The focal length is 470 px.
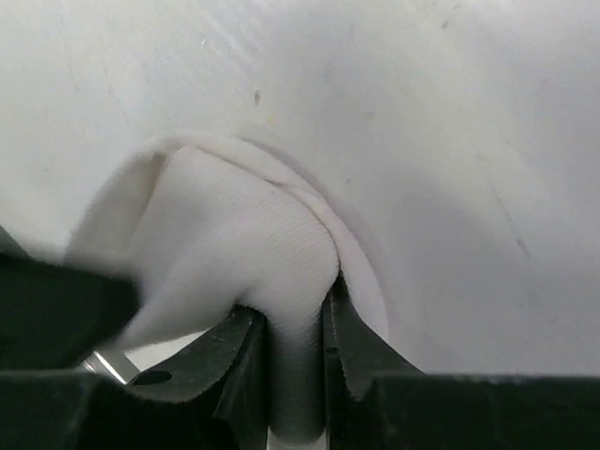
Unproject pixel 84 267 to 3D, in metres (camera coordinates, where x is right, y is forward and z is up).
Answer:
(-0.050, 0.110, -0.010)

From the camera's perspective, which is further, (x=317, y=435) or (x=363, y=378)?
(x=317, y=435)

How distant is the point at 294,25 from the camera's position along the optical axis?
11.9 centimetres

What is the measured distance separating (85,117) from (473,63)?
5.41 inches

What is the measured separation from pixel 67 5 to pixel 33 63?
0.110ft

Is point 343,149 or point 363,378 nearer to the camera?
point 363,378

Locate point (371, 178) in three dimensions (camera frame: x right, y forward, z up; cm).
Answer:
(1.9, 12.7, 1.3)

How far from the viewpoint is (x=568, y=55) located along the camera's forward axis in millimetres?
92

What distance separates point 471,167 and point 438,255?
2.6cm

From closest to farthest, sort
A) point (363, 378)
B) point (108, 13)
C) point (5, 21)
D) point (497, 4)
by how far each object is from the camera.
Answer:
point (363, 378)
point (497, 4)
point (108, 13)
point (5, 21)

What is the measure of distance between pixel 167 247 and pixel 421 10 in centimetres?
8.4

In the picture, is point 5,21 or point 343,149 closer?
point 343,149

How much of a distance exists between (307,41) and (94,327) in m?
0.085

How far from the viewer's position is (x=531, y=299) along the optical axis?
118 mm

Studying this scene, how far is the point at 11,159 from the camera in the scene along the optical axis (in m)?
0.213

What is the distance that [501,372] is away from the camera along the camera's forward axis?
13.1 centimetres

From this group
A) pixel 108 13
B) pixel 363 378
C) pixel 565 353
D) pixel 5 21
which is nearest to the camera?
pixel 363 378

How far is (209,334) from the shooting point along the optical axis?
0.322ft

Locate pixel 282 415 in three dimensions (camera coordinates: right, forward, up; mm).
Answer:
(-4, 117, -47)

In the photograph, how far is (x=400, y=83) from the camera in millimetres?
112

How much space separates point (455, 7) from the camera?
9.9 centimetres

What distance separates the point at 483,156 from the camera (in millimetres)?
109

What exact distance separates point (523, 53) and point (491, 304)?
0.064 meters
